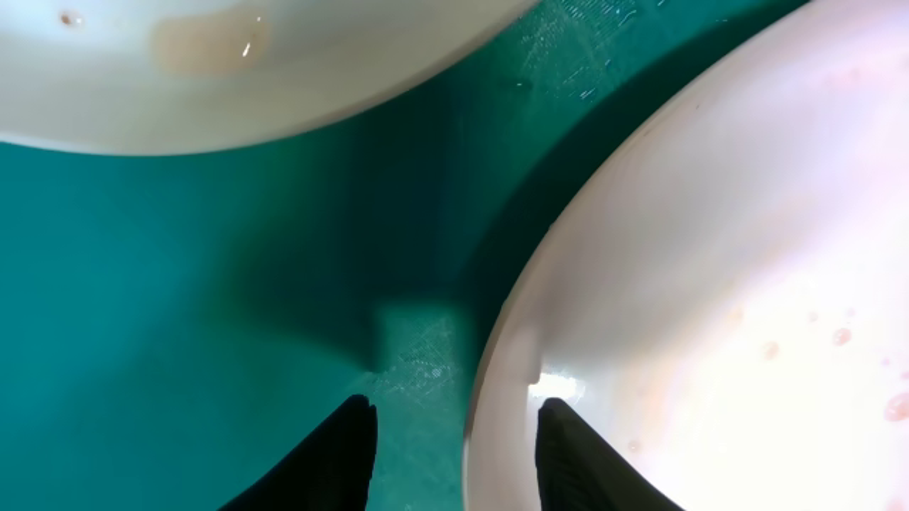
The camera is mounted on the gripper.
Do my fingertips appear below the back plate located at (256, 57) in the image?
yes
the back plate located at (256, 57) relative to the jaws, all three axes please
left by 3.4 centimetres, up by 6.8 centimetres, forward by 1.7 centimetres
